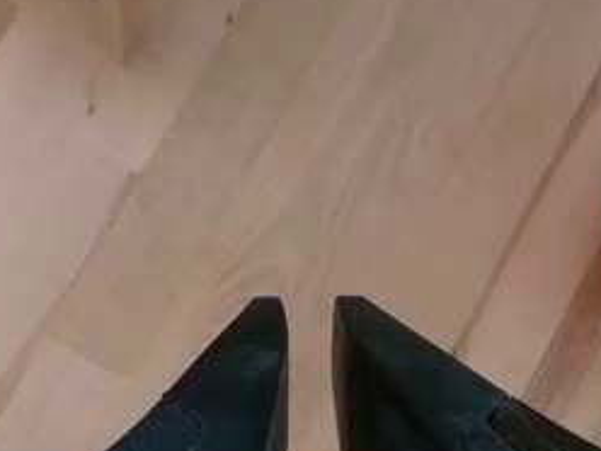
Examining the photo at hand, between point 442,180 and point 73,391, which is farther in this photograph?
point 442,180

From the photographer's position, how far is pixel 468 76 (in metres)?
0.428

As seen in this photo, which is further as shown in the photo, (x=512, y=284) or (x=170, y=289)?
(x=512, y=284)

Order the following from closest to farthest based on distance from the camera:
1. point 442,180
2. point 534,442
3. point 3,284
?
point 534,442 < point 3,284 < point 442,180

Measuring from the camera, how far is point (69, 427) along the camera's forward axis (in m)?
0.384

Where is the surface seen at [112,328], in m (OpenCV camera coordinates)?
(-0.094, 0.051, 0.389)

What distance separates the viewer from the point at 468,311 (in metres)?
0.428

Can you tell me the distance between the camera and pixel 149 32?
1.290 feet

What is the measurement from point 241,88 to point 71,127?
88 millimetres

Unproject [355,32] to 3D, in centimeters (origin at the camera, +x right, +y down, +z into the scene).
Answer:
(2.8, -10.2, 41.5)

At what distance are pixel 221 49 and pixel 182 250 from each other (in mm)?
105

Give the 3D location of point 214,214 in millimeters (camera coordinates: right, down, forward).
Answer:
(-45, -6, 399)

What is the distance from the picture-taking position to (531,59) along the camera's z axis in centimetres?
43.6

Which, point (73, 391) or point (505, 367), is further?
point (505, 367)

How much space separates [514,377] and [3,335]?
0.877ft

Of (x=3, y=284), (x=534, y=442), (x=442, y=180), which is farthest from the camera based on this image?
(x=442, y=180)

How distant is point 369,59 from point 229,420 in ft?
1.206

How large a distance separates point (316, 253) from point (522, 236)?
0.115 meters

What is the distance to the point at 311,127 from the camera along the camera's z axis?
410mm

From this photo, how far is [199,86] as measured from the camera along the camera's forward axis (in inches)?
15.67

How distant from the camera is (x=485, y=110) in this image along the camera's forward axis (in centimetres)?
43.0

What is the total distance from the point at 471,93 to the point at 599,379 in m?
0.172

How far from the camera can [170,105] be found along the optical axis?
39.5cm
